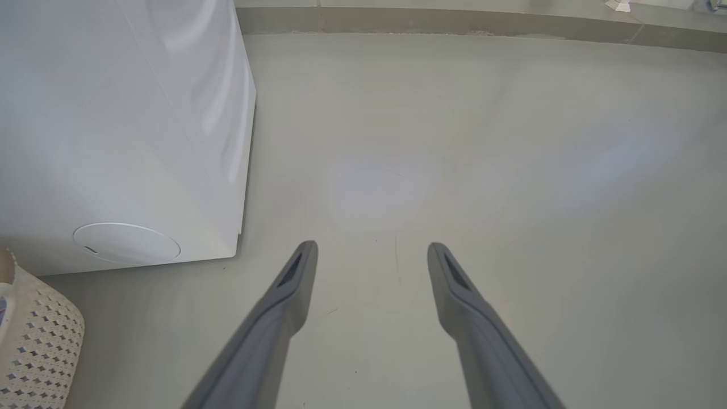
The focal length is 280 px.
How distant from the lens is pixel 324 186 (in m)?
0.487

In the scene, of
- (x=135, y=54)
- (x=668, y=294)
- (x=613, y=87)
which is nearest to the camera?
(x=135, y=54)

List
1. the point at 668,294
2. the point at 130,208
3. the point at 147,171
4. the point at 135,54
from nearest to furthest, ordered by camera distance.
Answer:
the point at 135,54
the point at 147,171
the point at 130,208
the point at 668,294

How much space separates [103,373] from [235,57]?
1.536 feet

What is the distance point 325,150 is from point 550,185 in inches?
16.77

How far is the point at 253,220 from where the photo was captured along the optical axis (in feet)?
1.436

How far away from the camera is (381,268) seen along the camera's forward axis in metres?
0.402

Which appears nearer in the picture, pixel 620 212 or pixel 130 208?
pixel 130 208

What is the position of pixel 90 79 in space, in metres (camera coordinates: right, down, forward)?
(-0.167, -0.076, 0.164)

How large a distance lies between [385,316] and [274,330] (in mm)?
323

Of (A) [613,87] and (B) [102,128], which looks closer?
(B) [102,128]

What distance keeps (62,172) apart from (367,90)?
1.883ft

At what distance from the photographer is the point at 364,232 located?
0.436 metres

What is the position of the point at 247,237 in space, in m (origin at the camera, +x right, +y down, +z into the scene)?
(-0.171, 0.051, 0.421)

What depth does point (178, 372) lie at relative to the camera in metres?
0.315

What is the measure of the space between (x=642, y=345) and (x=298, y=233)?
0.491 m

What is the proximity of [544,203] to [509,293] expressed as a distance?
0.196 meters

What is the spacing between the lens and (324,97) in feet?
2.101

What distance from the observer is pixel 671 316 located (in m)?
0.368

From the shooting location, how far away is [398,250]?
42.0 centimetres

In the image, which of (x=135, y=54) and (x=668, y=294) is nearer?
(x=135, y=54)

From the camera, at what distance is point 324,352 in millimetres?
335

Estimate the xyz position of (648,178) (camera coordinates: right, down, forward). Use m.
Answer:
(0.569, -0.050, 0.532)
